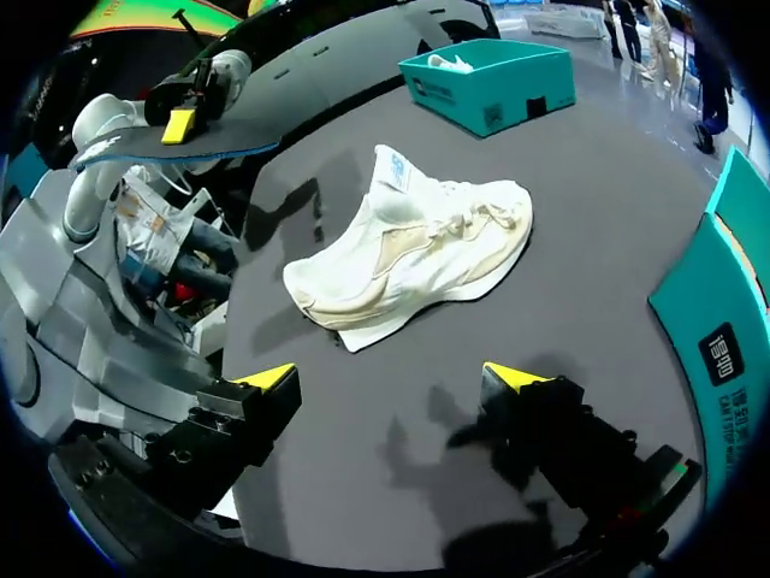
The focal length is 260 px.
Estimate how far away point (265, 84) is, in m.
1.66
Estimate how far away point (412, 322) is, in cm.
28.8
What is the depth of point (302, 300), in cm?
23.2
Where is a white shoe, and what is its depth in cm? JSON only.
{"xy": [426, 241], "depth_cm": 22.1}
